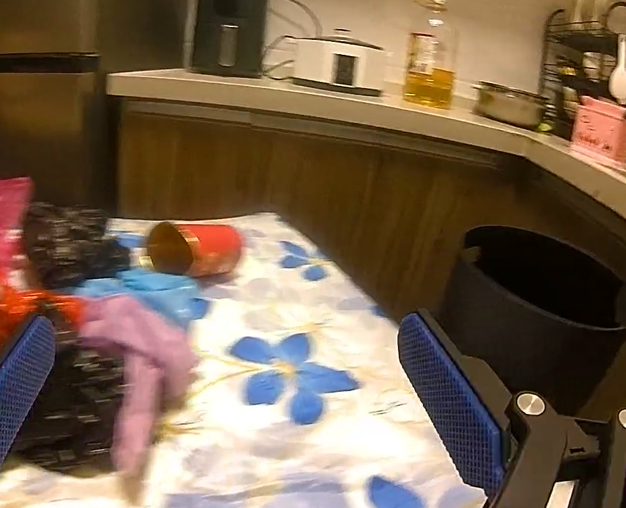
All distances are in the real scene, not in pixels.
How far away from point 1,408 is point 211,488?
0.554 feet

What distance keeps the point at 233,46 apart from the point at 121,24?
1.095 ft

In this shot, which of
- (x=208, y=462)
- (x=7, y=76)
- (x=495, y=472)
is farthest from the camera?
(x=7, y=76)

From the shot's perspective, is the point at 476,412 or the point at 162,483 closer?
the point at 476,412

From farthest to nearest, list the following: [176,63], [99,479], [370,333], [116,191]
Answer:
[176,63] > [116,191] > [370,333] > [99,479]

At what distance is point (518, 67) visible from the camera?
1302 mm

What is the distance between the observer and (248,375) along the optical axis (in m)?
0.294

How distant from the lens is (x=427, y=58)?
1.099 metres

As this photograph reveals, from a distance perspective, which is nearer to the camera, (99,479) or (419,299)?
(99,479)

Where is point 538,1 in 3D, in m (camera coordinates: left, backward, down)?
(-0.905, -1.187, -0.875)

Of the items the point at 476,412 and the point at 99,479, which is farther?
the point at 99,479

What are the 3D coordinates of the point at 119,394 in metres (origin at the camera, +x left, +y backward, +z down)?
(0.098, -0.196, 0.078)

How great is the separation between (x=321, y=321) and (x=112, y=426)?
0.233 metres

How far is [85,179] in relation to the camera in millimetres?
818

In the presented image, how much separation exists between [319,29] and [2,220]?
1.229 metres

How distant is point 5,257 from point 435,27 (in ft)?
3.939

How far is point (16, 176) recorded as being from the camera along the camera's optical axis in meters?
0.787

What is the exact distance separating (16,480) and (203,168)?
0.830 m

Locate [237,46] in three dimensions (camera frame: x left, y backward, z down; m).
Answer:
(0.194, -1.054, -0.580)

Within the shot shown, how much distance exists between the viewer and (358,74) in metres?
1.038

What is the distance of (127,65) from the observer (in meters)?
0.888

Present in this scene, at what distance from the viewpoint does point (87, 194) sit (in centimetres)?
83.9

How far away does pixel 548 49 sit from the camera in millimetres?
1245
